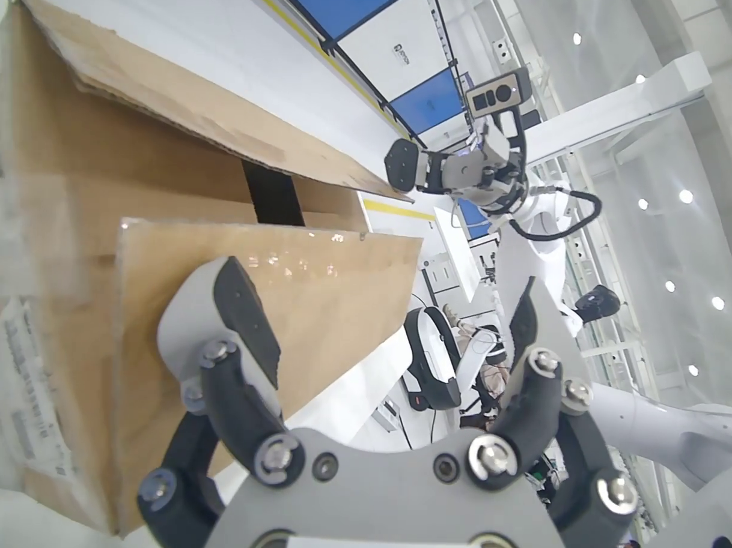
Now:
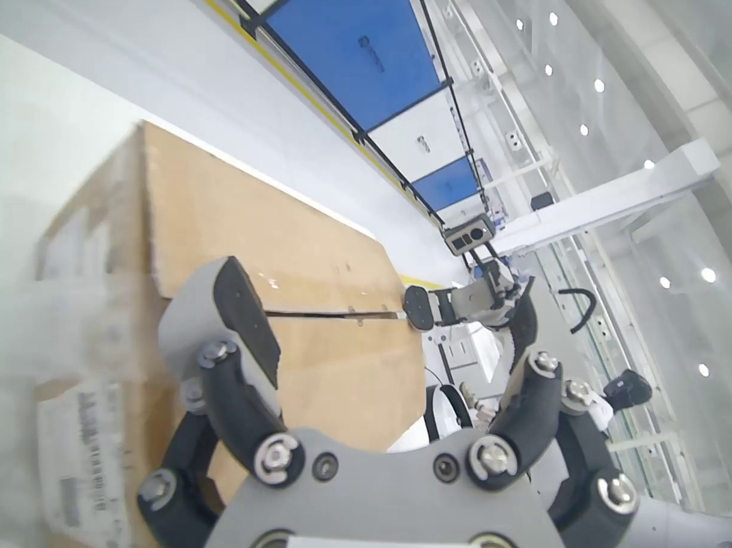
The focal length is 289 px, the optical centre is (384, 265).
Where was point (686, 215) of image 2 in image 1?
[672, 134]
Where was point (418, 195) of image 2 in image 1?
[398, 116]
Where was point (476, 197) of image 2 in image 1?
[460, 117]
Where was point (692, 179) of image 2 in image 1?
[682, 96]
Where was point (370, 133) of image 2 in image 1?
[340, 41]
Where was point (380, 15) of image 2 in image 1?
out of view
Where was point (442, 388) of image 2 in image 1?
[426, 309]
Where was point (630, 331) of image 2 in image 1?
[605, 252]
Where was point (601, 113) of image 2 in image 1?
[596, 20]
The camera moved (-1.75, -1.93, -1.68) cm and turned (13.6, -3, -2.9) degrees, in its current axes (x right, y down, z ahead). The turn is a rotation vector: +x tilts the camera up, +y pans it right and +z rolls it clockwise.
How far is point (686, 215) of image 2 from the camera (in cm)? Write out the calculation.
Match in image 1: (672, 134)
Lens distortion: too large to triangulate
Estimated depth ≈ 466.4 cm
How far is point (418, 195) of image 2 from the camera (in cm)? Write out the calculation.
Match in image 1: (398, 116)
Lens distortion: small
With the camera's turn undone = (398, 116) rotated by (-13.6, 3, 2.9) degrees = (417, 195)
Disparity in x = 417 − 418 = -1 px, too small to triangulate
Estimated depth ≈ 463.9 cm
